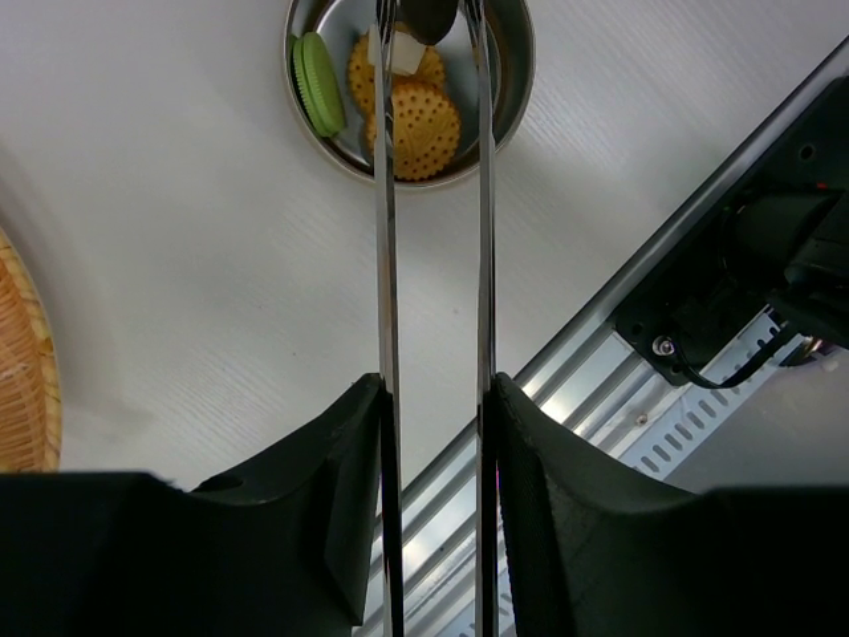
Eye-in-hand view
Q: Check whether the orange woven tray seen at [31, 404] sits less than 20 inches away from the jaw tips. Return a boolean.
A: True
